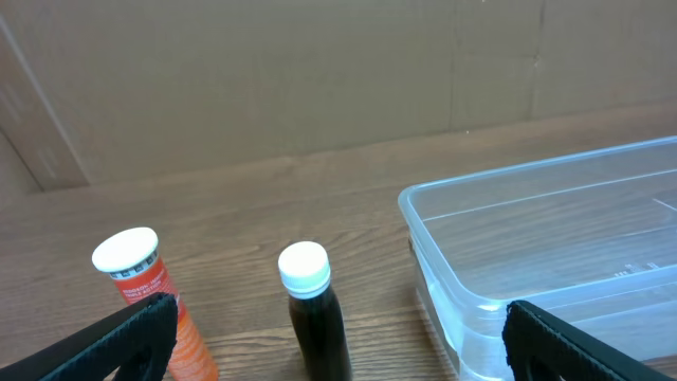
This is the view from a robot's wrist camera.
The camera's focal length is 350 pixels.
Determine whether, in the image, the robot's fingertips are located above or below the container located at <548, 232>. below
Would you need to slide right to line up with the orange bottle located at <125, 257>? nope
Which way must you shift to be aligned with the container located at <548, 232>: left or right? right
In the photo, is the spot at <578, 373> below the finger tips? yep
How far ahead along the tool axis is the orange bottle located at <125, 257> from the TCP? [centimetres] about 7.8 cm
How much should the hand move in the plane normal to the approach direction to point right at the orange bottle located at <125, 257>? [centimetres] left 11.5 cm, down 4.0 cm
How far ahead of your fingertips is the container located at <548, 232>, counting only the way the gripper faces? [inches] about 7.9 in
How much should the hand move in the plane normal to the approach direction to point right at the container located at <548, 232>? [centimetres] right 19.6 cm, down 10.3 cm
